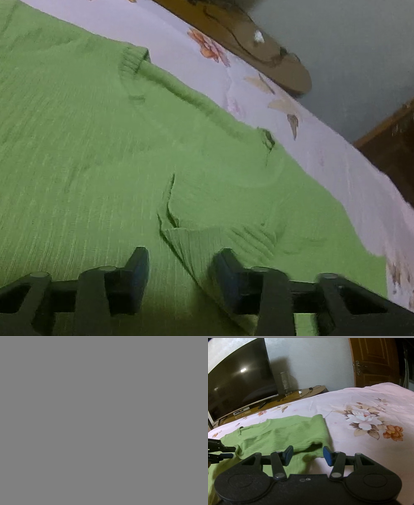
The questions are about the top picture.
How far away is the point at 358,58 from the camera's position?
1.051m

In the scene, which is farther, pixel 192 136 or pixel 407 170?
pixel 407 170

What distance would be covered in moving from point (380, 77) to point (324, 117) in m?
0.308

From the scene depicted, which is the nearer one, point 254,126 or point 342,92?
point 254,126

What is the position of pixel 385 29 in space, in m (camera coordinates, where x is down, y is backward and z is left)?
(-0.521, -0.952, -0.674)

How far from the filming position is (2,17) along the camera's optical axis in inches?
6.36

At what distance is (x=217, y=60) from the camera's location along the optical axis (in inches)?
13.78

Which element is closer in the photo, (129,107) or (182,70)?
(129,107)

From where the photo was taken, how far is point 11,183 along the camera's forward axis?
116mm

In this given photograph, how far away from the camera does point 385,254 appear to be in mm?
390

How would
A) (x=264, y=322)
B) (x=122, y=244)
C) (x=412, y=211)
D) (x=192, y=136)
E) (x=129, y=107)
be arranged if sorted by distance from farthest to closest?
1. (x=412, y=211)
2. (x=192, y=136)
3. (x=129, y=107)
4. (x=122, y=244)
5. (x=264, y=322)

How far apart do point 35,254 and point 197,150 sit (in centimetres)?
13.5

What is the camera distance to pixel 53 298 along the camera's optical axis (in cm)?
8.4

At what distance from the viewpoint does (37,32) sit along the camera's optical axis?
0.178 m

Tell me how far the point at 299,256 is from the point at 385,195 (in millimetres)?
421

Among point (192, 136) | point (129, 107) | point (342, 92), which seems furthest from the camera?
point (342, 92)

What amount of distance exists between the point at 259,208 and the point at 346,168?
288mm

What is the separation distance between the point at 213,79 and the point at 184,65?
37 millimetres

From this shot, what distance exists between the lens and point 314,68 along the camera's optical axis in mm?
1100

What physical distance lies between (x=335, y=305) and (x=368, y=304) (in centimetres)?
1.3

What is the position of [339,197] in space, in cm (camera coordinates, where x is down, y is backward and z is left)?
(3.5, -36.6, -16.6)

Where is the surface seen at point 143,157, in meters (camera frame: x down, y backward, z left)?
(-0.006, -0.179, 0.037)

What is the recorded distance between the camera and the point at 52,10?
0.206 metres
